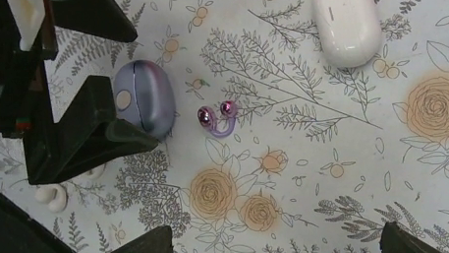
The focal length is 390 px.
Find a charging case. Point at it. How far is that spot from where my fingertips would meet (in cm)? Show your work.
Where the fingertips would meet: pixel (276, 234), depth ≈ 14.9 cm
Charging case: pixel (344, 7), depth ≈ 24.8 cm
Forward = object depth - fingertip depth = 24.8 - 14.9 = 9.9 cm
Right of the fingertips ≈ 4.3 cm
Down from the fingertips ≈ -13.3 cm
Total distance = sqrt(forward^2 + right^2 + down^2) = sqrt(9.9^2 + 4.3^2 + (-13.3)^2) = 17.1 cm
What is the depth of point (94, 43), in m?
0.34
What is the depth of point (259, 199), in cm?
28.6
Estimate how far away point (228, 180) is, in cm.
29.4
